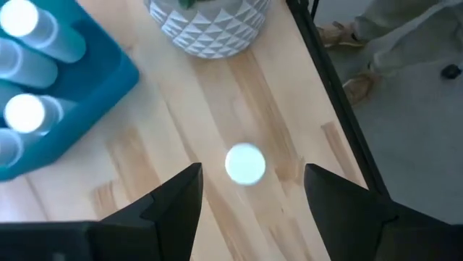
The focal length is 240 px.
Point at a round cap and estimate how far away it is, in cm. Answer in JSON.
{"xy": [244, 160], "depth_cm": 21.8}
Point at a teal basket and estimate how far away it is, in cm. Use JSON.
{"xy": [95, 80], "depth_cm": 28.6}
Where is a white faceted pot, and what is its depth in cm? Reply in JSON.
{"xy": [213, 29], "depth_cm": 19.3}
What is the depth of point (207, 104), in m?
0.287
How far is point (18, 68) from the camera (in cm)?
23.3
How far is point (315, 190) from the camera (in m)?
0.094
